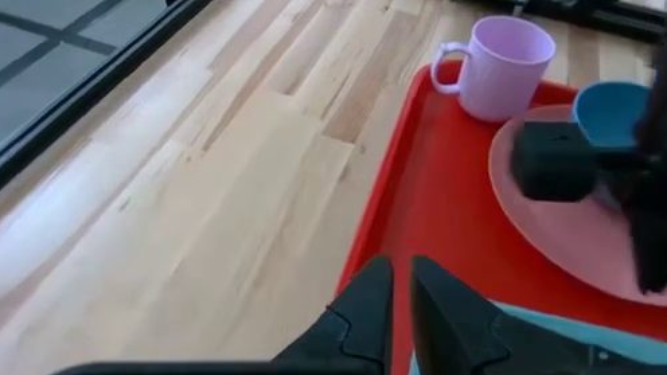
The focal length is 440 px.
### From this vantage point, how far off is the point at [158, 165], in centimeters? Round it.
44 cm from the camera.

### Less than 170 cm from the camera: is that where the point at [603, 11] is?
Yes.

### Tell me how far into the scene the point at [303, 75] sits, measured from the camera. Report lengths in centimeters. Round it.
Maybe 55 cm.

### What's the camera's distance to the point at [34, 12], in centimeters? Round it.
Looks like 216 cm.

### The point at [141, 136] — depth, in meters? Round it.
That's 0.47 m.

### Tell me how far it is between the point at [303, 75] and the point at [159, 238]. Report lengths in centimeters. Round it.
Close to 27 cm.

